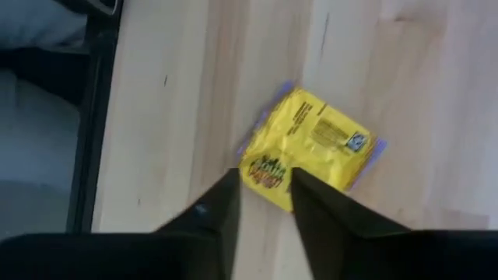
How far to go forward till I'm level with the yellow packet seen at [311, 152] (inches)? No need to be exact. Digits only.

2

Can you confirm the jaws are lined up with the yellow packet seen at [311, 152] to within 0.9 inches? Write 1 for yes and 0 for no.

0

